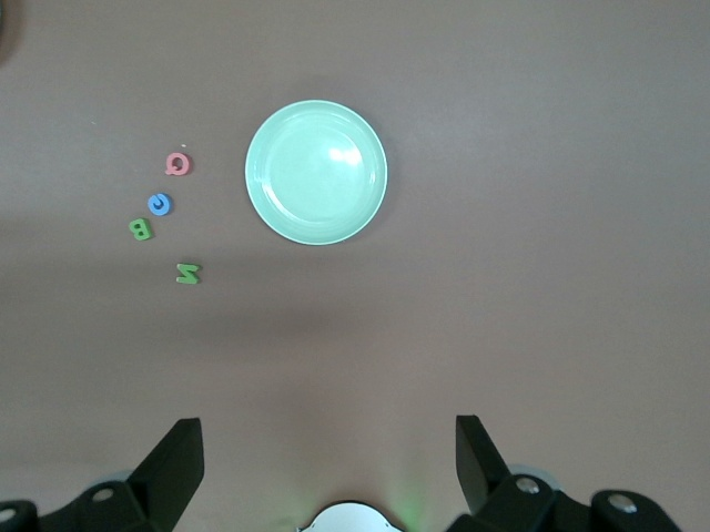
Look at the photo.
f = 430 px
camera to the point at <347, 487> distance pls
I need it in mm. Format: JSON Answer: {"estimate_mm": 719}
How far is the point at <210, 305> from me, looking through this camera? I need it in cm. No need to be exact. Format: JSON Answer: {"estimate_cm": 67}
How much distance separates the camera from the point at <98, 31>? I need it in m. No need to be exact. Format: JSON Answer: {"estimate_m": 0.60}
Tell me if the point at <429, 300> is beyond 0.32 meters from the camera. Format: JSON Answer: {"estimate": true}
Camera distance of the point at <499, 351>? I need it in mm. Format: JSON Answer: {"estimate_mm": 666}
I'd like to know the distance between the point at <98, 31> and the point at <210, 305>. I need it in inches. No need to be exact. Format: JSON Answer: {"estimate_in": 17}
